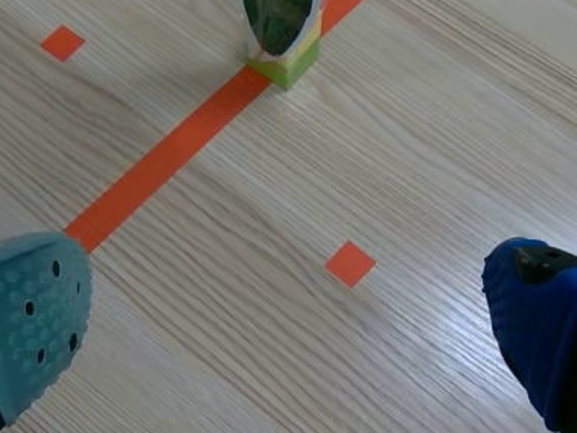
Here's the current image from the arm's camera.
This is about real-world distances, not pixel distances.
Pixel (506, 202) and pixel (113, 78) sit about 24 centimeters from each other.
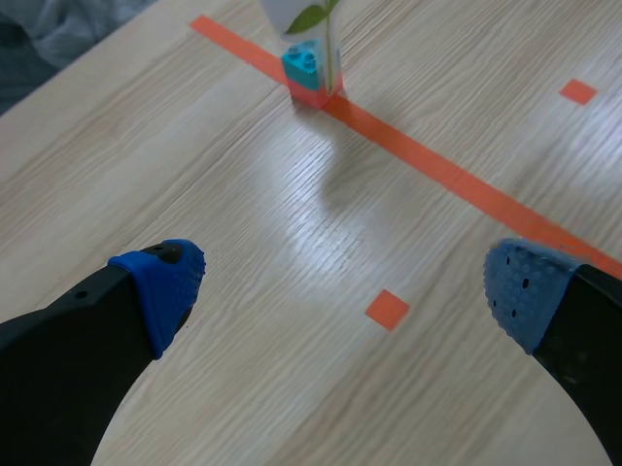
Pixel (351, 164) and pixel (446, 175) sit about 7 centimeters from each other.
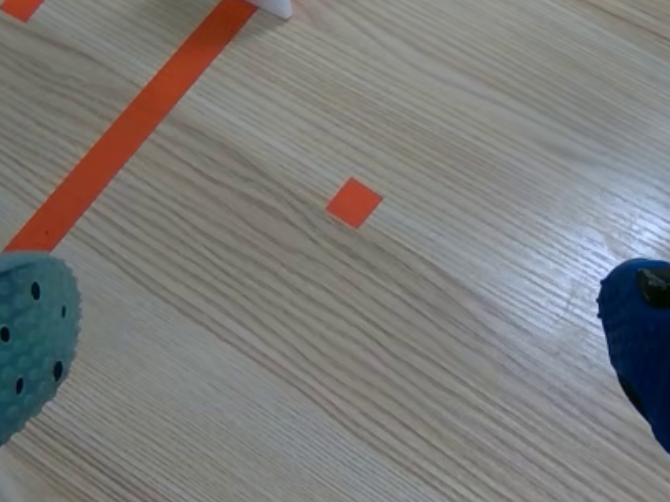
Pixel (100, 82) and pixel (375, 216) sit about 16 centimeters from each other.
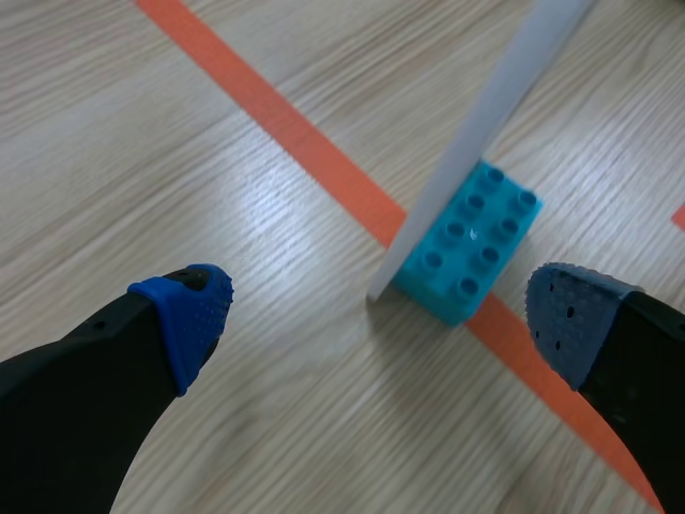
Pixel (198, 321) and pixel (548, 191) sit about 18 centimeters from each other.
